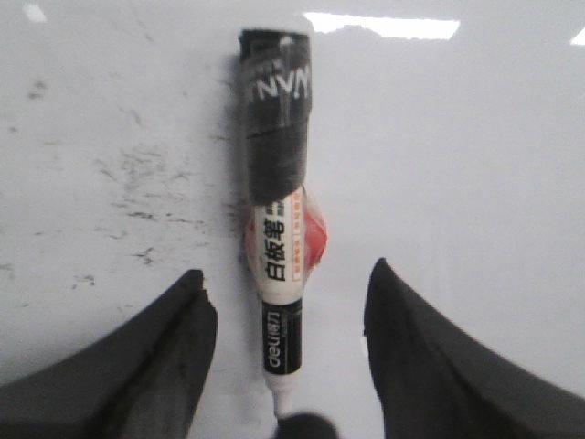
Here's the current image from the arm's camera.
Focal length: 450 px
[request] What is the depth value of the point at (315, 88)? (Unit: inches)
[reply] 6.0 inches
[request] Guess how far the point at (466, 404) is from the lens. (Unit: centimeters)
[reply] 6.8 centimeters
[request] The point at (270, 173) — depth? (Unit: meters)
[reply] 0.134 meters
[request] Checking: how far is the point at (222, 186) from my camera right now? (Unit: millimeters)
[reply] 161 millimeters
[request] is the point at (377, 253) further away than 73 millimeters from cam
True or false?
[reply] true
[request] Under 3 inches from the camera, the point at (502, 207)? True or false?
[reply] false
